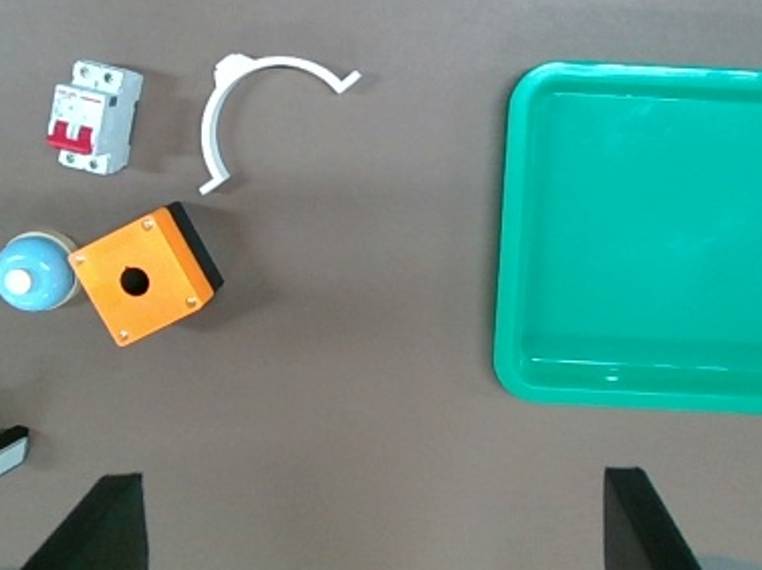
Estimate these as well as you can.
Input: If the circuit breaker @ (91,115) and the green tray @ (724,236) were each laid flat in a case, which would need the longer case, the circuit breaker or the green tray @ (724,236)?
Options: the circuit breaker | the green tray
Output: the green tray
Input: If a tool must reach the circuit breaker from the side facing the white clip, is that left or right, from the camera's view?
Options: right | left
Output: right
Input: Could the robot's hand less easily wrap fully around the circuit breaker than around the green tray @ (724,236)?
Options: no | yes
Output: no
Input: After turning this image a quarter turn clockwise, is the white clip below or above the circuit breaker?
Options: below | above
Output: below
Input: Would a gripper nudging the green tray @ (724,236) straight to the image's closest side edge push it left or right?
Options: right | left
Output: right
